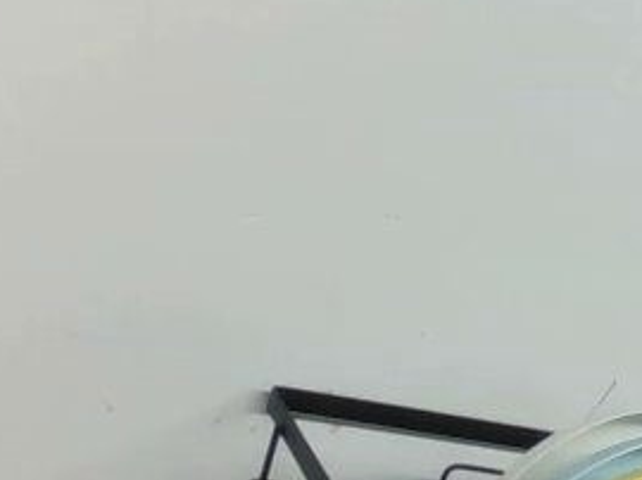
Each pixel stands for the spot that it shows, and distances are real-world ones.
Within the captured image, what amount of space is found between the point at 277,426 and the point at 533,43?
223 mm

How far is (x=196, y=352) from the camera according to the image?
70.0 centimetres

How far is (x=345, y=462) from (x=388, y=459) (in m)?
0.023

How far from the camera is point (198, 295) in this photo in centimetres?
69.0

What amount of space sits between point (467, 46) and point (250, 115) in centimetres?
10.7

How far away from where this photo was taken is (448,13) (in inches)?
26.39

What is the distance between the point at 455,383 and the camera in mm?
742

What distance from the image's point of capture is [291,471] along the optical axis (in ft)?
2.419

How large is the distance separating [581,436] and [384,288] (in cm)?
14.3

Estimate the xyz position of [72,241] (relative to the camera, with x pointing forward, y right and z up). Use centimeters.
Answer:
(66.6, -11.2, -0.1)

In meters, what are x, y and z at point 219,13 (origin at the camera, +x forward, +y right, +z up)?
(0.646, -0.044, 0.099)

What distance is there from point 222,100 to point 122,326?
0.118 metres

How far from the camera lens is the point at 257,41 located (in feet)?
2.144

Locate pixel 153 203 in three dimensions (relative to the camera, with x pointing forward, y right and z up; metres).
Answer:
(0.669, -0.076, 0.017)

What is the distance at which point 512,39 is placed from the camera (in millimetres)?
682

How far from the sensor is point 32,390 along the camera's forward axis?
2.245 feet

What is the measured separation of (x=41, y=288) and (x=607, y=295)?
288 millimetres

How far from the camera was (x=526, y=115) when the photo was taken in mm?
698
